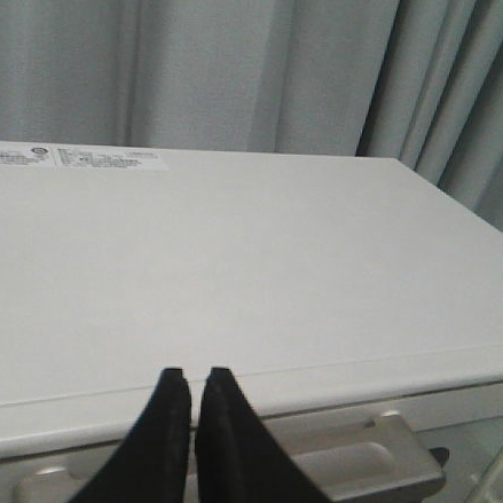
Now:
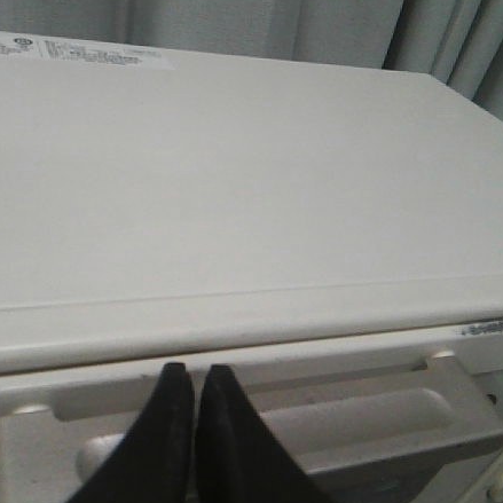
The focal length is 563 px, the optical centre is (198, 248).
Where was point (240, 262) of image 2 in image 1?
hidden
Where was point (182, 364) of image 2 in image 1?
moved
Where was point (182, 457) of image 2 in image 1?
on the gripper
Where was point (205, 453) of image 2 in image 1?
on the gripper
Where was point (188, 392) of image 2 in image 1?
on the gripper
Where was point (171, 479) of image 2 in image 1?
on the gripper
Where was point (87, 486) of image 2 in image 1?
on the gripper
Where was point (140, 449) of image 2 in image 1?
on the gripper
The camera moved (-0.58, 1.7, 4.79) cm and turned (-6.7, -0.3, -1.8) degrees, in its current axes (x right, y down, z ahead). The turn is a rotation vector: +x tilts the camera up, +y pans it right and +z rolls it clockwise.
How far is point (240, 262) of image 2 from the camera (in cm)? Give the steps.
Match in image 1: hidden, so can't triangulate
Estimated depth ≈ 15.1 cm
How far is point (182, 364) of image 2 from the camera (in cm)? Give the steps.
Match in image 1: it moved, so can't triangulate
Estimated depth ≈ 11.3 cm
